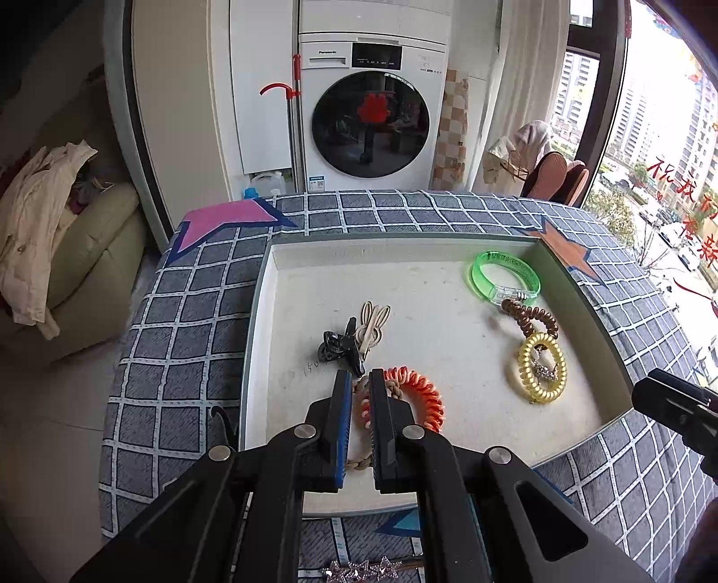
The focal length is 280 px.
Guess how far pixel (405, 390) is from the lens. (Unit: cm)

17.6 cm

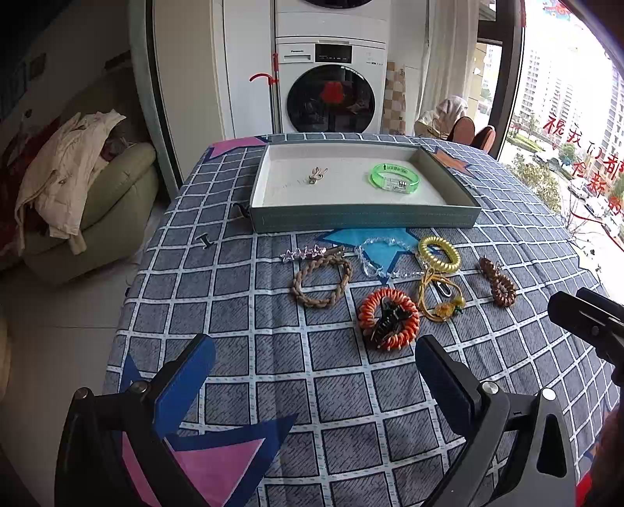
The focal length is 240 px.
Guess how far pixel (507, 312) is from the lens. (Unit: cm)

19.1 cm

